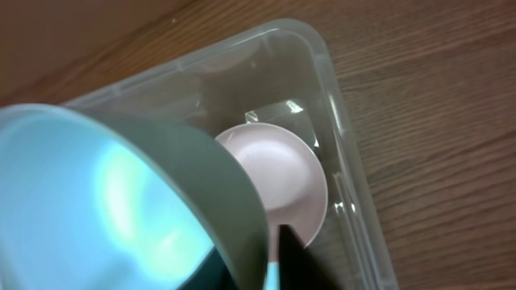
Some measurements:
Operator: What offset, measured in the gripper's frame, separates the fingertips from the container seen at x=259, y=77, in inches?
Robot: right by 0 inches, then up by 1 inch, then forward by 6 inches
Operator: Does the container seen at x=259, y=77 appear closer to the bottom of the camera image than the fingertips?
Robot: no
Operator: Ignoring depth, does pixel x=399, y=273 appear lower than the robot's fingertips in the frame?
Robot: yes
